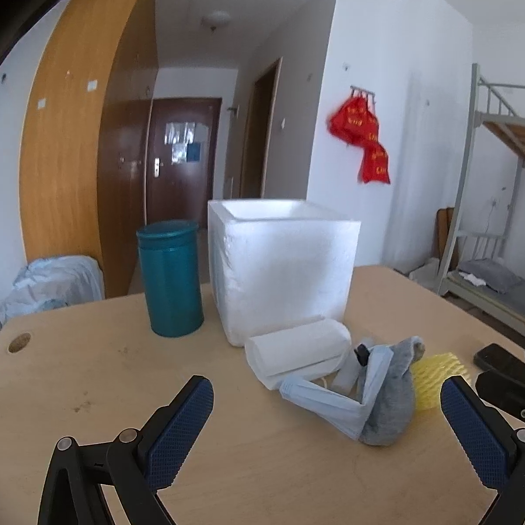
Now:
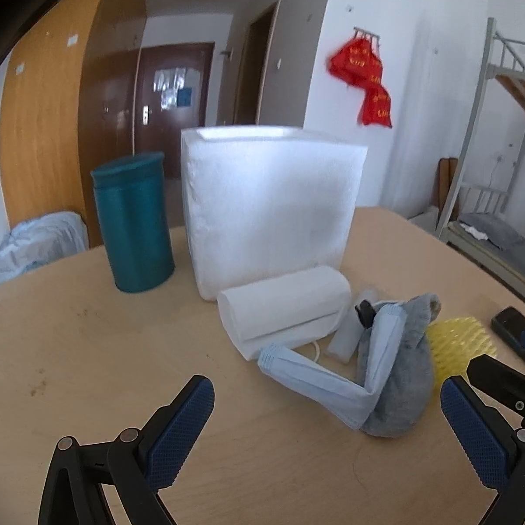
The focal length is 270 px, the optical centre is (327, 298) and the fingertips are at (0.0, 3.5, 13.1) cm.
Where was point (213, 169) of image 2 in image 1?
[243, 243]
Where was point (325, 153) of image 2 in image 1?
[328, 229]
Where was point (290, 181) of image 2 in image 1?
[301, 252]
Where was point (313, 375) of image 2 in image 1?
[322, 396]
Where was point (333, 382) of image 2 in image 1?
[336, 399]
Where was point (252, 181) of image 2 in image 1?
[272, 252]
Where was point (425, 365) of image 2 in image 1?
[408, 390]
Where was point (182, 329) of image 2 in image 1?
[215, 367]
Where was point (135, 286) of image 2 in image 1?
[171, 332]
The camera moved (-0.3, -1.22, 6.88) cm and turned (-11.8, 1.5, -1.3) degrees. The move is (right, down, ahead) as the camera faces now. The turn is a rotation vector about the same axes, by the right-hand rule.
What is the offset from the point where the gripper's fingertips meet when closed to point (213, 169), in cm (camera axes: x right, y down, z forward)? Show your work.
Same point in image 1: (243, 243)
Lens distortion: too large to triangulate
Estimated depth ≈ 17.9 cm
Right of the camera ≈ -8.9 cm
Down from the camera ≈ -10.1 cm
From the fingertips = (right, down, depth) − fingertips = (-8.9, -10.1, 17.9) − (0.0, 3.5, 13.1) = (-8.9, -13.6, 4.8) cm
Between the fingers? no
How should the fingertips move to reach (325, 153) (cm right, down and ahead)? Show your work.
Same point in image 1: (328, 229)
Lens distortion: too large to triangulate
Estimated depth ≈ 21.9 cm
Right of the camera ≈ -0.2 cm
Down from the camera ≈ -13.2 cm
From the fingertips = (right, down, depth) − fingertips = (-0.2, -13.2, 21.9) − (0.0, 3.5, 13.1) = (-0.2, -16.7, 8.8) cm
Between the fingers? no
